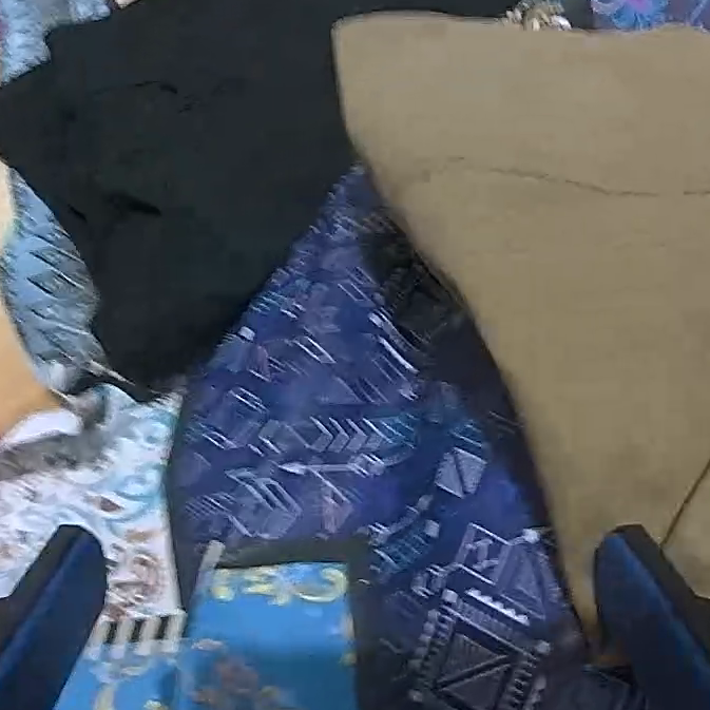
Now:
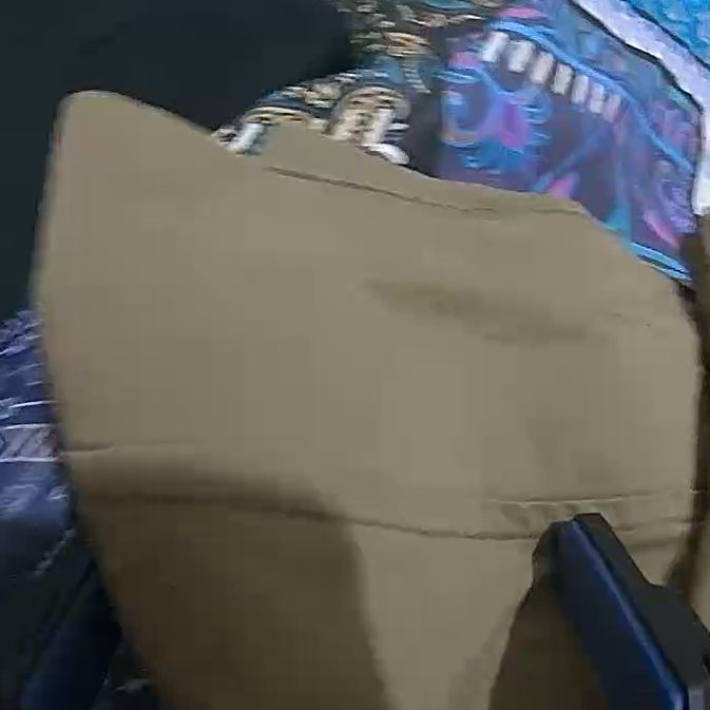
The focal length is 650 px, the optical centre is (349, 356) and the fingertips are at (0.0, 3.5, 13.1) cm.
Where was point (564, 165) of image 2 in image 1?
[691, 20]
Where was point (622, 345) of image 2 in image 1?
out of view
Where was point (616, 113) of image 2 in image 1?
out of view
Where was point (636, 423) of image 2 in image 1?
out of view
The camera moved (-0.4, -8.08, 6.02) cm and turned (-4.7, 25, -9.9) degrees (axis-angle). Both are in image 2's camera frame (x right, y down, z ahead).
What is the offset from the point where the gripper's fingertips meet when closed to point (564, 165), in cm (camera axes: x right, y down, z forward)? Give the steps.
In image 1: (691, 20)
Lens distortion: too large to triangulate
Estimated depth ~ 18.6 cm
Right of the camera ~ 6.6 cm
Down from the camera ~ -5.9 cm
From the fingertips = (right, down, depth) - fingertips = (6.6, -5.9, 18.6) - (0.0, 3.5, 13.1) = (6.6, -9.4, 5.5) cm
Between the fingers? no
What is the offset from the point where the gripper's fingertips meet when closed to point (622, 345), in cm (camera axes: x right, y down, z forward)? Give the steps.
In image 1: out of view, so can't triangulate
Estimated depth ~ 13.5 cm
Right of the camera ~ 6.1 cm
Down from the camera ~ -0.3 cm
From the fingertips = (right, down, depth) - fingertips = (6.1, -0.3, 13.5) - (0.0, 3.5, 13.1) = (6.1, -3.8, 0.4) cm
Between the fingers? no
